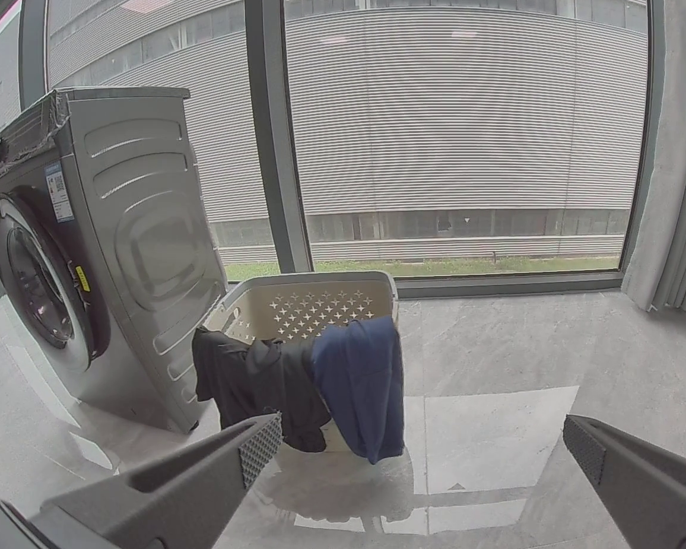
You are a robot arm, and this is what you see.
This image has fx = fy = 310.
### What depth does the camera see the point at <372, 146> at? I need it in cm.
About 108.3 centimetres from the camera.

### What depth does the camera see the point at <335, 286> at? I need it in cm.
About 74.5 centimetres from the camera.

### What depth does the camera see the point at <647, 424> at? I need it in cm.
About 49.0 centimetres from the camera.

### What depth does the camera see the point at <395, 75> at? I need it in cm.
About 95.0 centimetres from the camera.

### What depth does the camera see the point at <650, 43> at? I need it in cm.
About 61.0 centimetres from the camera.

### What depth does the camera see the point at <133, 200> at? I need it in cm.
About 62.3 centimetres from the camera.

